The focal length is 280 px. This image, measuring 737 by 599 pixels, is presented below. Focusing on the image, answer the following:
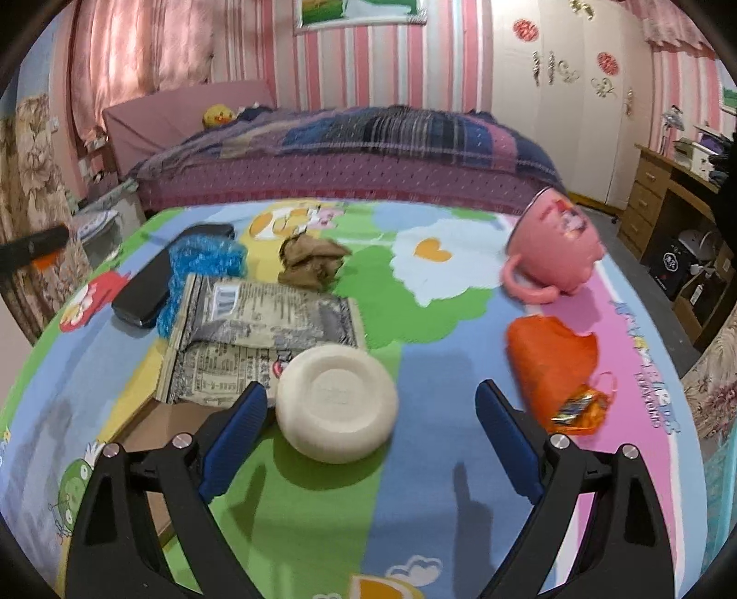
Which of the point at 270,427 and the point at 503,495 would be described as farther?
the point at 270,427

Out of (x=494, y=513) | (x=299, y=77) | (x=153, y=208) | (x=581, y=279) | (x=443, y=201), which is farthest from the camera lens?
(x=299, y=77)

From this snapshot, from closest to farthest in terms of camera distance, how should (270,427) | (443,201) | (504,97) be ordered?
(270,427), (443,201), (504,97)

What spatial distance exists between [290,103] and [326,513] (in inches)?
132.46

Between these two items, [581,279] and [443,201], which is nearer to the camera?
[581,279]

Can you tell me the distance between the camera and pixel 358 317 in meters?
0.19

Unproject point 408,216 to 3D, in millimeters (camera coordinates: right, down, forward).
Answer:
(42, -93, 297)

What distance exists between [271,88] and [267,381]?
3.42 meters

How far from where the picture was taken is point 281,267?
0.24 metres

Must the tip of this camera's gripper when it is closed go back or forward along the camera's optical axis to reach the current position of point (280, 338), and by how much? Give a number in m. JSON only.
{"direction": "forward", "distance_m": 0.026}

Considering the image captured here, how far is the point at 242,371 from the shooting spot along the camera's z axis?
13.6 centimetres

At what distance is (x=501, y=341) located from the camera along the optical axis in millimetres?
176

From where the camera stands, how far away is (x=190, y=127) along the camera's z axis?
153.1 centimetres

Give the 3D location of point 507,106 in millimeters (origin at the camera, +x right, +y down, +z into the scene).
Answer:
(1052, -1491, 1593)

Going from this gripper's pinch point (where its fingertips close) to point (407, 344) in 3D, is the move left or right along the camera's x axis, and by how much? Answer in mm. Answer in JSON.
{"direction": "right", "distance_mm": 23}

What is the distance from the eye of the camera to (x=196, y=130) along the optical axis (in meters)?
1.59

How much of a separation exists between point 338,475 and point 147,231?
0.45 meters

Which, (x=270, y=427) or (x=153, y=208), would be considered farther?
(x=153, y=208)

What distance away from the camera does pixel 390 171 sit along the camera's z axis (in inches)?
35.14

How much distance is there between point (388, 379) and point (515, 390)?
79 mm

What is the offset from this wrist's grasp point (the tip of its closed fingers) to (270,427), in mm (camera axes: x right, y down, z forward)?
(-54, 30, 6)

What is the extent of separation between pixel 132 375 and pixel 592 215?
8.704 feet

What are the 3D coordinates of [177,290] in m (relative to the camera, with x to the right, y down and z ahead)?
(-0.145, -0.009, 0.179)

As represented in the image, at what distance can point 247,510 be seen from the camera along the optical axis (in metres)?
0.10

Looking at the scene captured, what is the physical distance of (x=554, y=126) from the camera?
1558 millimetres

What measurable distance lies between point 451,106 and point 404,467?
2.95 m

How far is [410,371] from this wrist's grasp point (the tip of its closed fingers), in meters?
0.04
